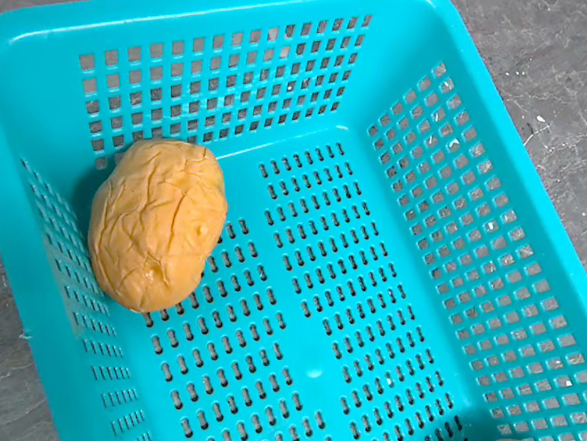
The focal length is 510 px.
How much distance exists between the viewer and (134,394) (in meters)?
0.27

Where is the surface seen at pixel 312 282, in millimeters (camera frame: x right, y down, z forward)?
(14, 38, 330)

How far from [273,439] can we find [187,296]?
92 mm

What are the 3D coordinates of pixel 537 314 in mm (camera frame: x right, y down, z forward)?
(145, 52, 290)

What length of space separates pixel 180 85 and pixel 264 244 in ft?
0.34

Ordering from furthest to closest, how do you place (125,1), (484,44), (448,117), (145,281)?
(484,44)
(448,117)
(145,281)
(125,1)

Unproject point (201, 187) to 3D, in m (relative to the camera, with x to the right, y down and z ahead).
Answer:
(-0.048, -0.016, 0.281)

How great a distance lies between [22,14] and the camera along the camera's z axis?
0.729 feet

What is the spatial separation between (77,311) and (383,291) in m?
0.20

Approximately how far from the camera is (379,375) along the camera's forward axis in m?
0.32

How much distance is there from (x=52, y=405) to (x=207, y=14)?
17.1cm

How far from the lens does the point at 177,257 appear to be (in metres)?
0.27

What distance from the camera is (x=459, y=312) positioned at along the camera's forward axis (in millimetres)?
335

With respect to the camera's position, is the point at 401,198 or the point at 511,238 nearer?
the point at 511,238

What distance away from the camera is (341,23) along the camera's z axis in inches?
11.67

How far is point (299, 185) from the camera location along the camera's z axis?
0.35 m

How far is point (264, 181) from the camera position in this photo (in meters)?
0.34

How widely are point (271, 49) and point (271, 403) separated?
0.19 m

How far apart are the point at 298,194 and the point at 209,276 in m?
0.08

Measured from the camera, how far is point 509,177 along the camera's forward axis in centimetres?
29.2

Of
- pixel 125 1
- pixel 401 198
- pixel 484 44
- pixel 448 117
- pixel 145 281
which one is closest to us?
pixel 125 1

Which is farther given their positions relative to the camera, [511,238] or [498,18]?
[498,18]

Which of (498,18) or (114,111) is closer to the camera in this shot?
(114,111)
